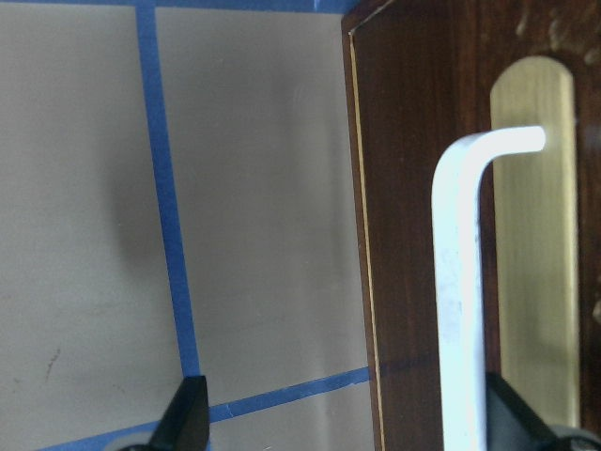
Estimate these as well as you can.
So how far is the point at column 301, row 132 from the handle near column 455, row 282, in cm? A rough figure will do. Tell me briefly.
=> They're about 16 cm apart.
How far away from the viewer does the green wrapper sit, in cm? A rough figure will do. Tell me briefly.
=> I can't tell, because I don't see any green wrapper.
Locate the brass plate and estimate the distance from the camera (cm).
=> column 534, row 234, 15 cm
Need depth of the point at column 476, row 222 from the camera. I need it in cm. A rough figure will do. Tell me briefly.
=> The point at column 476, row 222 sits about 13 cm away.
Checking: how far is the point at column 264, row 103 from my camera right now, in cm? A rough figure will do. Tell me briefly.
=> The point at column 264, row 103 sits about 26 cm away.
